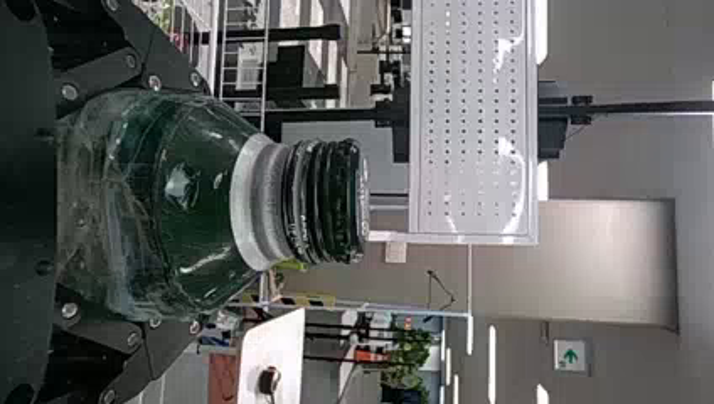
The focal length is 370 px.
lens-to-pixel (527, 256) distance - 6.8 feet
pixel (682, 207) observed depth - 6.4 feet
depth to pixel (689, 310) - 6.1 feet
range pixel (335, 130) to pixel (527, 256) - 4.5 feet
